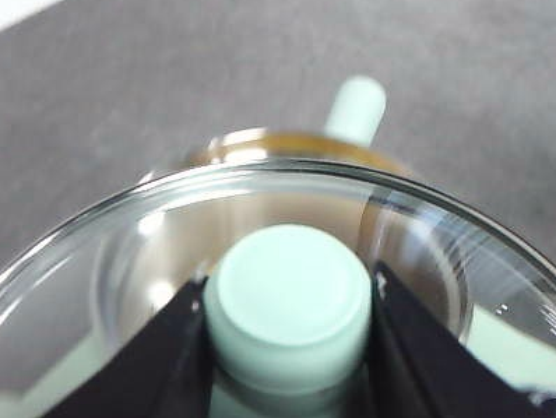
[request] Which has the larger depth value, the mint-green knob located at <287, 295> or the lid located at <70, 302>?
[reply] The lid, it's more distant.
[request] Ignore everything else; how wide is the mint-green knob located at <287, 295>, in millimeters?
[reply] Approximately 26 millimeters.
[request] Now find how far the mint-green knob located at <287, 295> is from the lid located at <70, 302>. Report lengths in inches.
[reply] approx 3 inches
